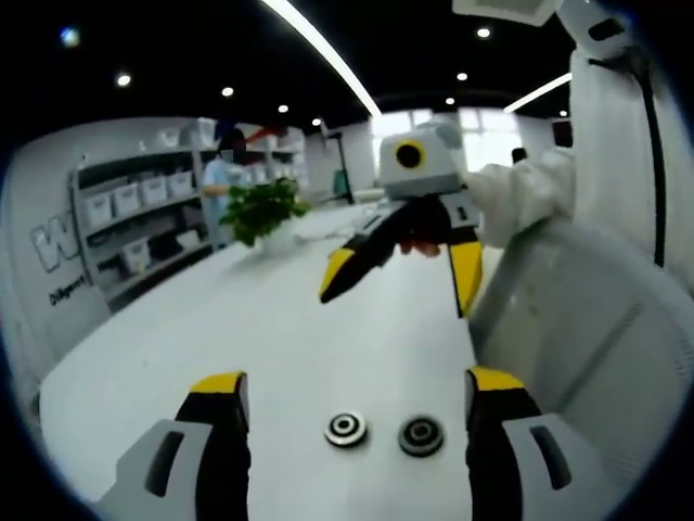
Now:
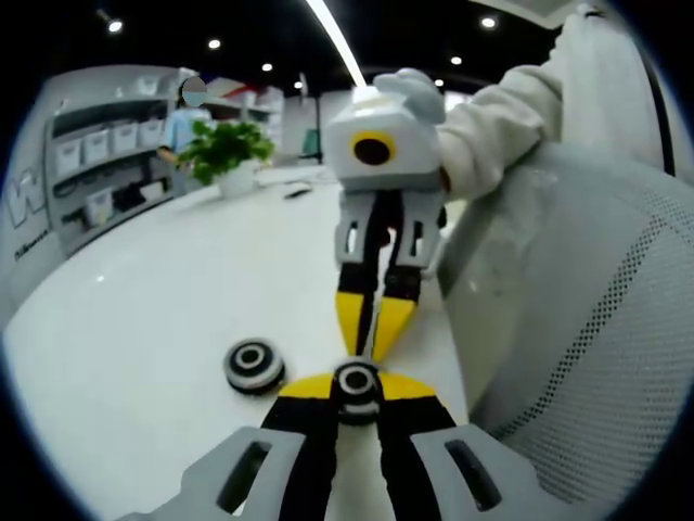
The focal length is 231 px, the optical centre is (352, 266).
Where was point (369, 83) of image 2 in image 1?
[384, 111]
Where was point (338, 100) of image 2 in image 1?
[358, 133]
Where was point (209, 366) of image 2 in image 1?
[308, 430]
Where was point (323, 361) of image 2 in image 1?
[392, 420]
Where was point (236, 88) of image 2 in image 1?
[256, 132]
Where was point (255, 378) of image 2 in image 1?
[350, 438]
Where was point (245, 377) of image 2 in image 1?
[342, 437]
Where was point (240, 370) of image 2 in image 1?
[338, 434]
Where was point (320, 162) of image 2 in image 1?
[351, 201]
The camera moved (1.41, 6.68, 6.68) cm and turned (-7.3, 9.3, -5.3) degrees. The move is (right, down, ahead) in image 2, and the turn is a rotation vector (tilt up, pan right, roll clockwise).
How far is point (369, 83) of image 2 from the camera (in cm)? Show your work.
In image 1: (384, 111)
Lens distortion: too large to triangulate
Estimated depth ≈ 385.2 cm
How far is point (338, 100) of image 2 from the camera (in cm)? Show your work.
In image 1: (358, 133)
Lens distortion: too large to triangulate
Estimated depth ≈ 414.6 cm
